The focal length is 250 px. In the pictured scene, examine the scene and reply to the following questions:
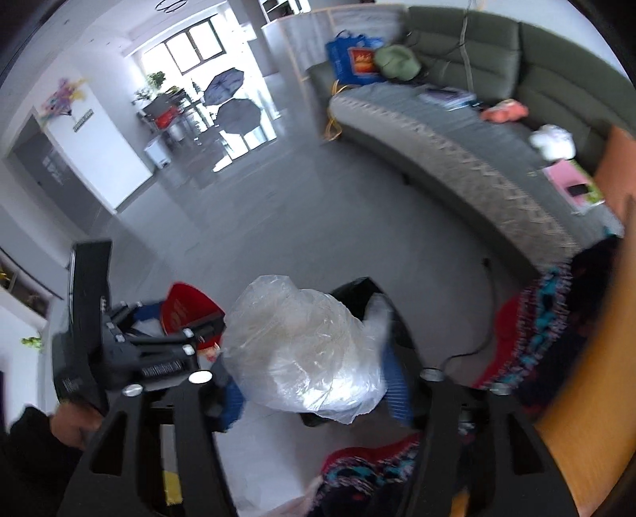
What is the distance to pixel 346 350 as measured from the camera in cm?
10.2

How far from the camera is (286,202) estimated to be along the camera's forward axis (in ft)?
4.38

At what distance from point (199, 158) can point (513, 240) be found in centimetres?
277.7

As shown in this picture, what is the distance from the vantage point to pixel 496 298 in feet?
2.43

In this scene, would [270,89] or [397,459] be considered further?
[270,89]

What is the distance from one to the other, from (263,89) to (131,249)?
10.767ft

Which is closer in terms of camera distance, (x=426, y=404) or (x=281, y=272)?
(x=426, y=404)

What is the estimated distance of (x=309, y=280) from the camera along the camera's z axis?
1.01 m

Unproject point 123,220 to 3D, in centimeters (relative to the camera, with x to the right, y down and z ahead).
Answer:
(-228.1, -57.5, 214.0)

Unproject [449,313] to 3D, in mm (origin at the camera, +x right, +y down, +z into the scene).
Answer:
(471, 160, 778)

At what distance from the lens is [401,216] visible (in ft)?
3.48

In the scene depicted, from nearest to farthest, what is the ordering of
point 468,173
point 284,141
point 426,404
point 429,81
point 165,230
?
point 426,404, point 468,173, point 429,81, point 165,230, point 284,141

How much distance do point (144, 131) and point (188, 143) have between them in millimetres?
732

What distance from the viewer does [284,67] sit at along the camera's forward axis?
3.833ft

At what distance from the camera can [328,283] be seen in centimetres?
98.4

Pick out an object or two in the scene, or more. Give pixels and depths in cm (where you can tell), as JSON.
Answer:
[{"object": "crumpled clear plastic bag", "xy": [306, 350]}, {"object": "red case", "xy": [187, 314], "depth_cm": 20.7}]

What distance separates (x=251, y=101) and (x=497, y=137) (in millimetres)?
3599

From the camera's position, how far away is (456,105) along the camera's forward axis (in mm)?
738
